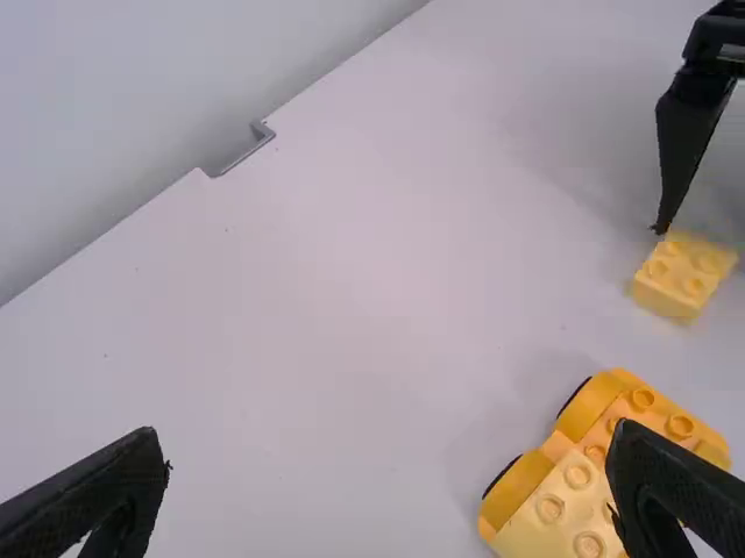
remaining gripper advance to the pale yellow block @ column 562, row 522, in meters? around 0.035 m
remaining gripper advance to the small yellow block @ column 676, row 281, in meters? around 0.125 m
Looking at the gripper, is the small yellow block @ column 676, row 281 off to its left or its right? right
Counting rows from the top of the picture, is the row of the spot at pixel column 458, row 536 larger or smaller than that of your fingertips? larger
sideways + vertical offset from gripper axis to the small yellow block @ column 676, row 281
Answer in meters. right: 0.141 m; down: 0.022 m
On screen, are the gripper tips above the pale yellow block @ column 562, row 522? yes
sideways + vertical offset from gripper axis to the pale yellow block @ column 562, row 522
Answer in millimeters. right: 63 mm; down: 72 mm
